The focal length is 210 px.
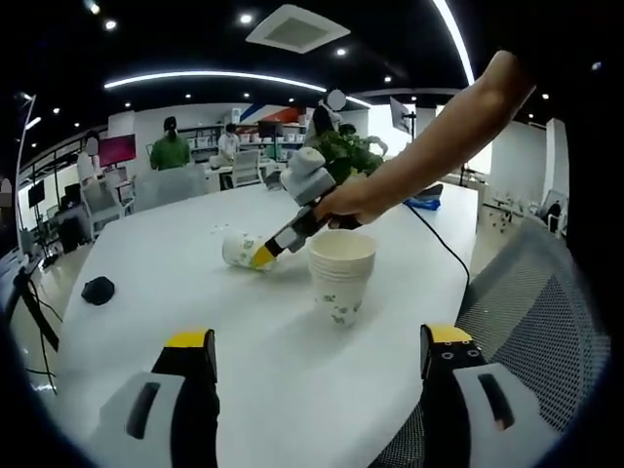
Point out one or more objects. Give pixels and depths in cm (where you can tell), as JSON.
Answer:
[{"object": "black cable", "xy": [440, 239]}, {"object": "single paper cup", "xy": [239, 248], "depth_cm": 34.0}, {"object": "grey mesh chair", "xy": [531, 292]}, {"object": "white table", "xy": [175, 253], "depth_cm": 41.2}]

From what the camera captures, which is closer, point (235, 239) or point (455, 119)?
point (455, 119)

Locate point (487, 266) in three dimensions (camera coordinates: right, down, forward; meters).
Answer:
(0.309, 0.060, 0.277)

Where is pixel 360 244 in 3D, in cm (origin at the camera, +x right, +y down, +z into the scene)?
(5.1, 1.3, 24.1)

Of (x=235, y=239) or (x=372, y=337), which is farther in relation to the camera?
(x=235, y=239)

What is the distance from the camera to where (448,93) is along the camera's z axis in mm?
3239

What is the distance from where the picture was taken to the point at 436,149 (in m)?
0.226

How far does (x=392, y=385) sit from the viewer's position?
0.528 ft

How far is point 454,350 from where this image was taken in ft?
0.221

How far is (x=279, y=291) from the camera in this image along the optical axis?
316mm

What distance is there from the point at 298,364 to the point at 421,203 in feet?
2.528

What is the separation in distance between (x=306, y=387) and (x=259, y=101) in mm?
6297

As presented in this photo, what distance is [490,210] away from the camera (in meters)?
3.655

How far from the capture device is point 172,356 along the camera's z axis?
0.209 feet

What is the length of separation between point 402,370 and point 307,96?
6.392 metres

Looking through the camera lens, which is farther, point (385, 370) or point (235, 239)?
point (235, 239)

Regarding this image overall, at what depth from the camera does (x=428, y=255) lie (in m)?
0.411

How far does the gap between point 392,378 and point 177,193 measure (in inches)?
46.36
